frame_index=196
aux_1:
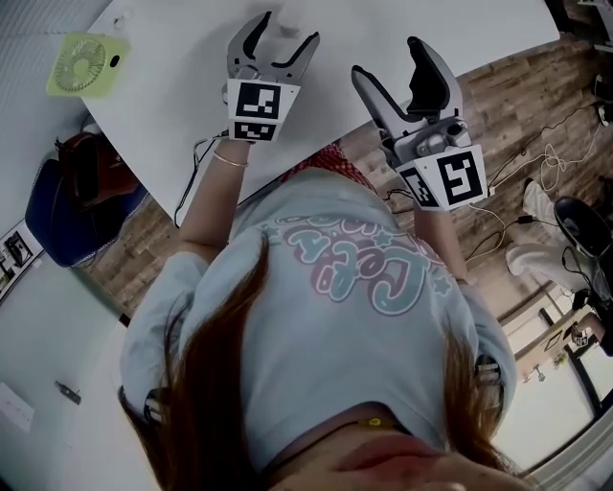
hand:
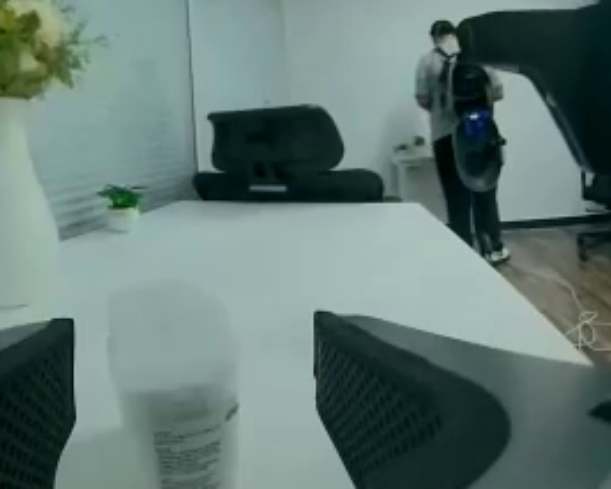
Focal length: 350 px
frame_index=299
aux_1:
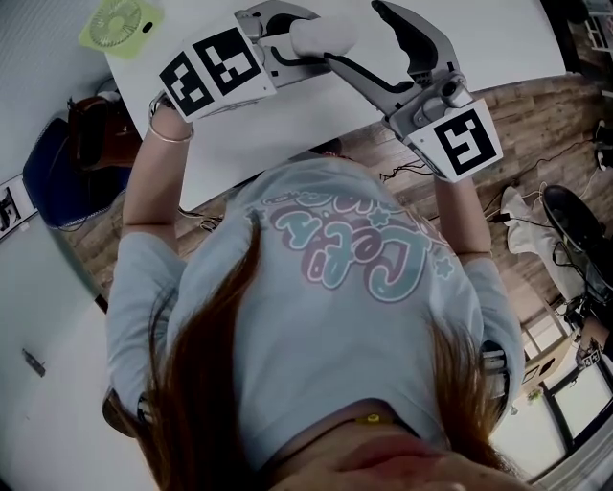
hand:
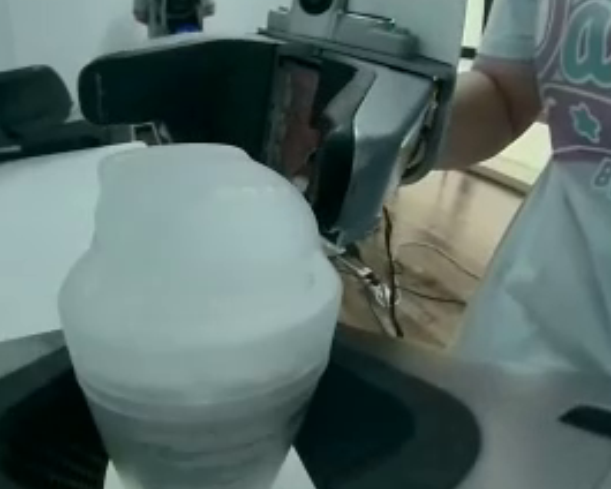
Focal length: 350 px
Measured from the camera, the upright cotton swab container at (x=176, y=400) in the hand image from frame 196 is 0.104 m away.
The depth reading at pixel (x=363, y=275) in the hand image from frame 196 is 0.408 m.
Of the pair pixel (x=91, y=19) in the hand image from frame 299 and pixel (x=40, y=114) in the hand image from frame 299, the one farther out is pixel (x=91, y=19) in the hand image from frame 299.
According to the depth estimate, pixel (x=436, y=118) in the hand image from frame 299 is 0.148 m from the camera.
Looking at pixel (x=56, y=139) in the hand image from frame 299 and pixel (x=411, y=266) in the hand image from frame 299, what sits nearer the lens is pixel (x=56, y=139) in the hand image from frame 299.
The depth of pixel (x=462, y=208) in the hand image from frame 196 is 2.339 m.
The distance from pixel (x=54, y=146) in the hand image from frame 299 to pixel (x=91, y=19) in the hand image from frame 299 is 2.427 m.
